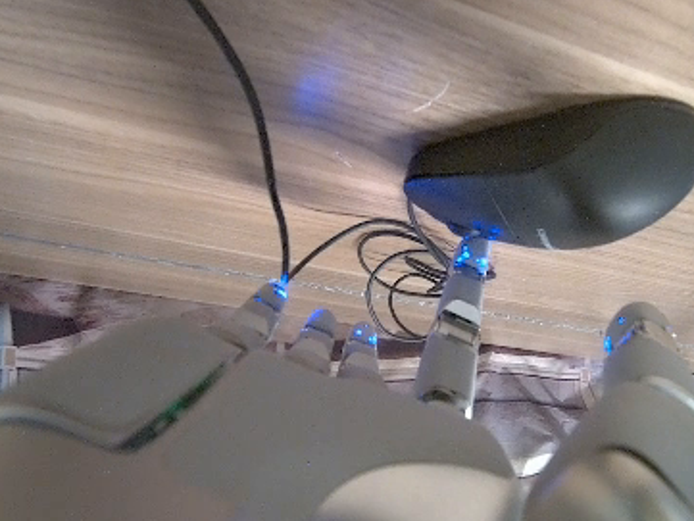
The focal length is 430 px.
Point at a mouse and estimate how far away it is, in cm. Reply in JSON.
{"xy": [562, 172], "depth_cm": 12.9}
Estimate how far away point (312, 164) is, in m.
0.189
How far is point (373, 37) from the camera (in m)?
0.117
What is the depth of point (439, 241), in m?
0.264
